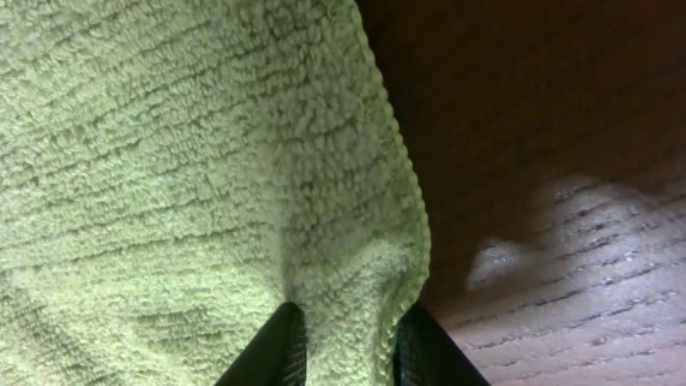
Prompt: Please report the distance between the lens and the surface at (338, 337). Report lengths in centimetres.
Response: I'd estimate 9.8 cm.

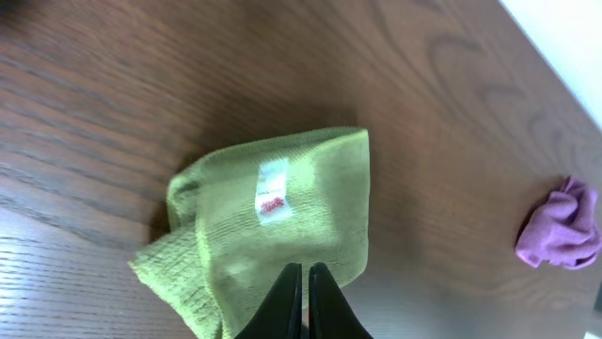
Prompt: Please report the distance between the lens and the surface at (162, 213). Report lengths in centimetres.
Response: I'd estimate 20.0 cm.

